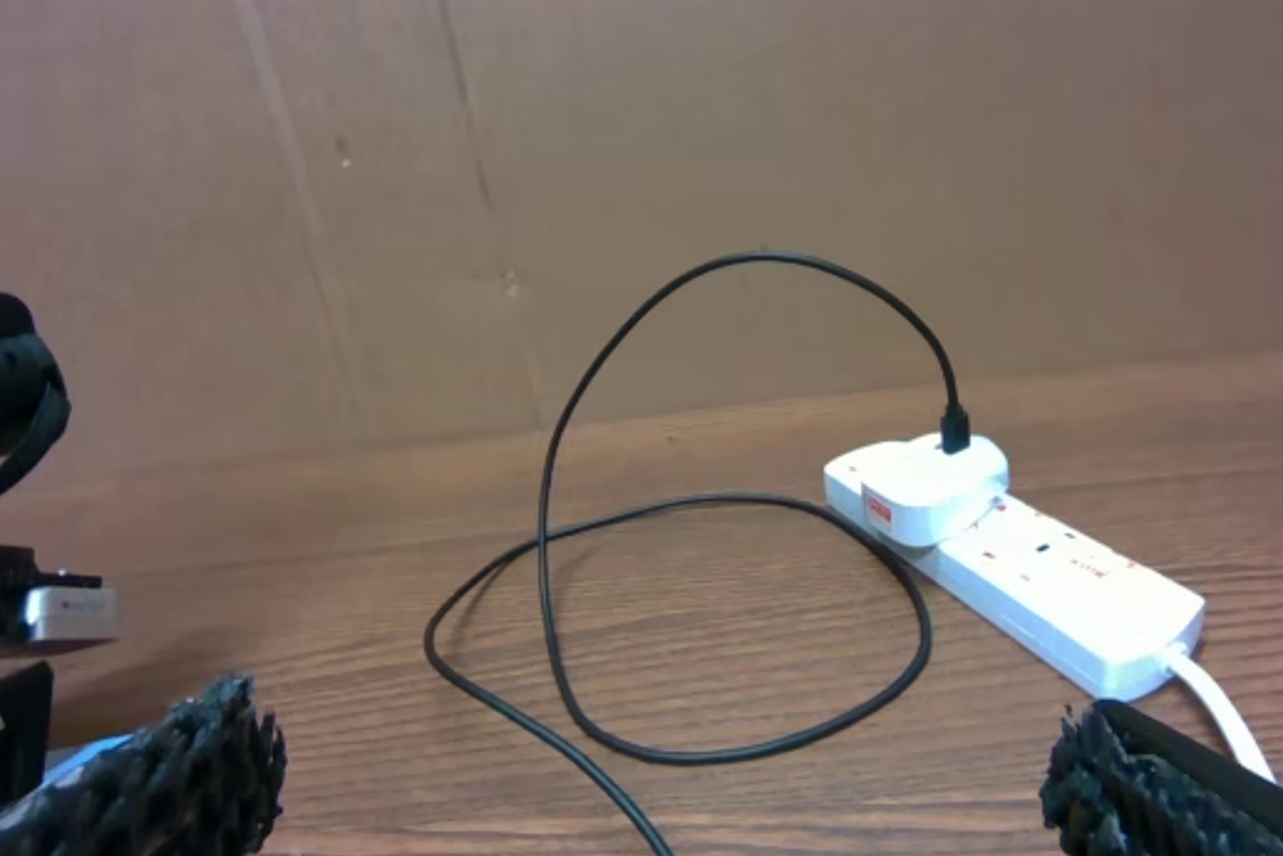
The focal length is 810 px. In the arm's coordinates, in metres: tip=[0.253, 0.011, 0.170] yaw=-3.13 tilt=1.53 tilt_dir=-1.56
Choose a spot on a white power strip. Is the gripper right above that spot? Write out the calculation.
White power strip: pixel (1108, 621)
Where the gripper would land: below the picture
Error right in the picture ≈ 0.149 m
Error up in the picture ≈ 0.187 m
Picture right, in the arm's axes = (cos(yaw), sin(yaw)) = (cos(-3.13), sin(-3.13)) = (-1.000, -0.012)
Picture up, in the arm's axes = (-sin(yaw), cos(yaw)) = (0.012, -1.000)
Move = error right · picture right + error up · picture up = 0.149 · (-1.000, -0.012) + 0.187 · (0.012, -1.000) = (-0.147, -0.189) m
New position = tip + move = (0.253, 0.011) + (-0.147, -0.189) = (0.106, -0.178) m
Length of the move = √((-0.147)² + (-0.189)²) = 0.239 m
Lined up (within 0.02 m)? 0.239 ≥ 0.02, so no
